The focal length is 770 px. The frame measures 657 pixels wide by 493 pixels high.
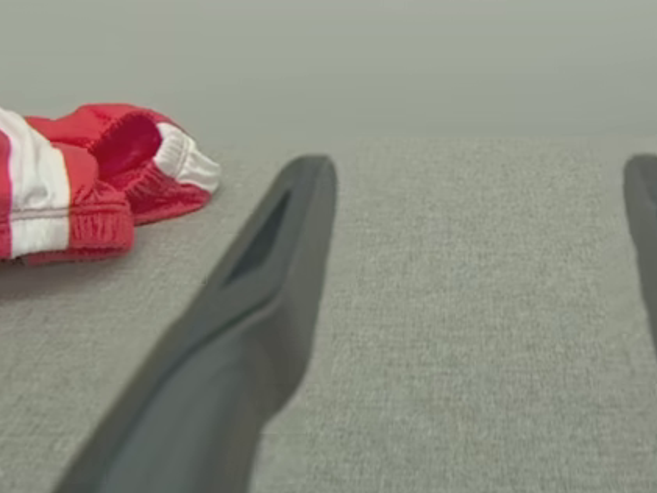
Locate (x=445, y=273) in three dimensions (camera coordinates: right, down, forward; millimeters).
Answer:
(51, 11, 316)

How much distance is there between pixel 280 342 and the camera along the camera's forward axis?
0.289 ft

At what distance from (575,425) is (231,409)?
0.618 feet

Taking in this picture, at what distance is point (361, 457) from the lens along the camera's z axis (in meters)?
0.244

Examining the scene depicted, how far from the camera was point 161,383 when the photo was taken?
0.257 ft

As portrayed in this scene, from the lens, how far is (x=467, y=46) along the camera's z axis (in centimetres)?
70.5

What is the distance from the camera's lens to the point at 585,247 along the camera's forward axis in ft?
1.043

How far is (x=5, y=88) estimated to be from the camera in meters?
0.822

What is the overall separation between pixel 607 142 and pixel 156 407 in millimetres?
389

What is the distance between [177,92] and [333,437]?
60.2 cm

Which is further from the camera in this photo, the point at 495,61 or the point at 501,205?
the point at 495,61

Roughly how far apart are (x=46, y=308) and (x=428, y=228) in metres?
0.162

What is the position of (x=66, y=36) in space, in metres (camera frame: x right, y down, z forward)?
(-0.251, -0.209, 0.779)

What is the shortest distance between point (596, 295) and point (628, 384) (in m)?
0.051

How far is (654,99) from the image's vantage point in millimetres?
697

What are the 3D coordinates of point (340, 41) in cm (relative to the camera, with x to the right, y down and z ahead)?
(1.3, -20.4, 72.7)

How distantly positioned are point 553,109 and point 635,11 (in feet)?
0.425

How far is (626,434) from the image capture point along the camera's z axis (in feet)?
0.760

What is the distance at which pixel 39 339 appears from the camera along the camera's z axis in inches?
12.47
